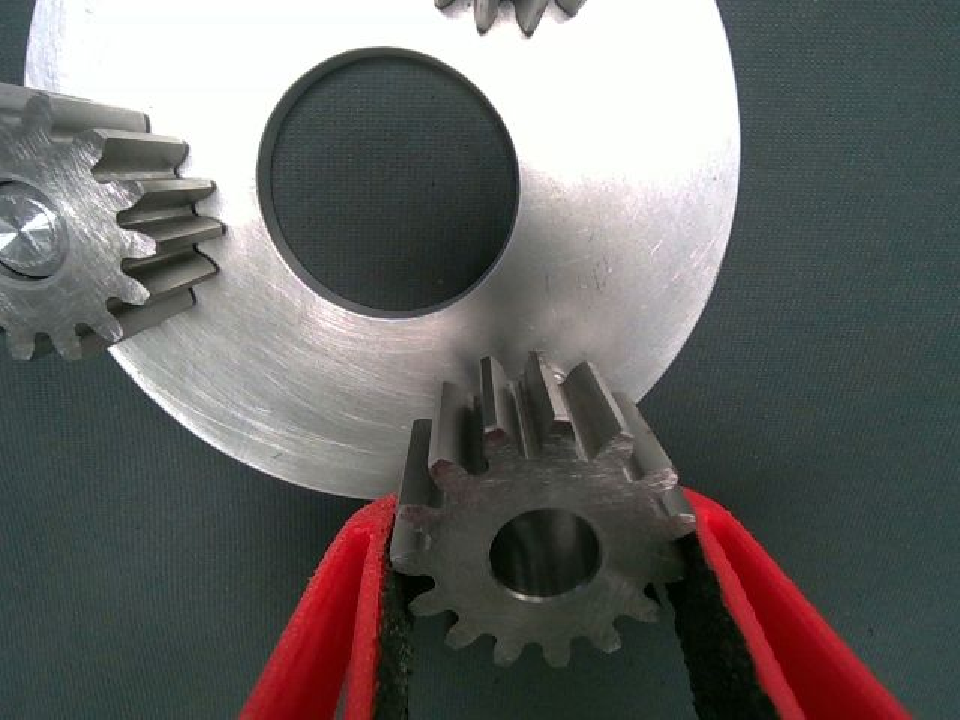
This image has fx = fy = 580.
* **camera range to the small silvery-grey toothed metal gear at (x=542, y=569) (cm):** 8.3
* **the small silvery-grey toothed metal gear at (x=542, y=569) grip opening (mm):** 38
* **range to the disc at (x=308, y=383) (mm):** 122
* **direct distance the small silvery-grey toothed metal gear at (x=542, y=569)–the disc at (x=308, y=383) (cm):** 6.5
